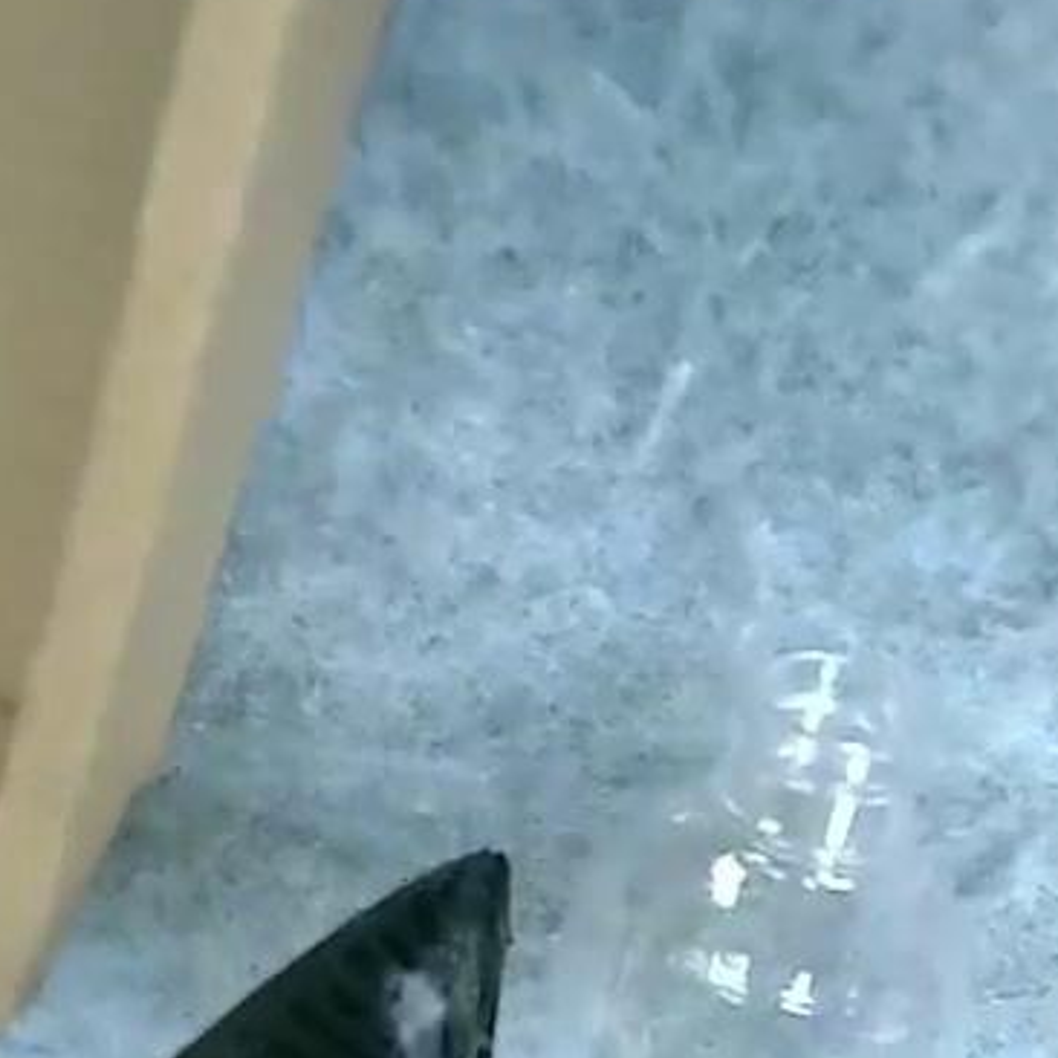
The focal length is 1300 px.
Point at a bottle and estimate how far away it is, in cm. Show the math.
Location: (755, 1010)
Edge pixels: (559, 973), (943, 1057)
Span in pixels = sqrt((943 - 559)^2 + (1057 - 973)^2) = 393 px
Real span ≈ 4.9 cm
Depth = focal length * real span / span in pixels = 1300 * 4.9 / 393 = 16.2 cm
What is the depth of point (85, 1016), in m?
0.17
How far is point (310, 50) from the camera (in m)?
0.08
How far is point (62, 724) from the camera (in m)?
0.10
